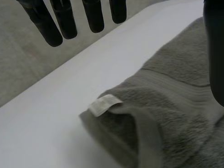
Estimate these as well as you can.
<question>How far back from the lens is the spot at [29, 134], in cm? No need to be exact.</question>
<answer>39 centimeters</answer>
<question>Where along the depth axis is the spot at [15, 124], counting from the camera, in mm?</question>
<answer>446 millimeters</answer>
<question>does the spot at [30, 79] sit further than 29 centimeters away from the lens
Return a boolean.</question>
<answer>true</answer>
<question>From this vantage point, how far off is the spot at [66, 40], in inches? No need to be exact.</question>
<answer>27 inches</answer>
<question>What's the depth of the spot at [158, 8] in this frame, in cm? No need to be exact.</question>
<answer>75 centimeters</answer>
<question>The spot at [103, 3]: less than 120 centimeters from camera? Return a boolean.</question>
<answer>true</answer>
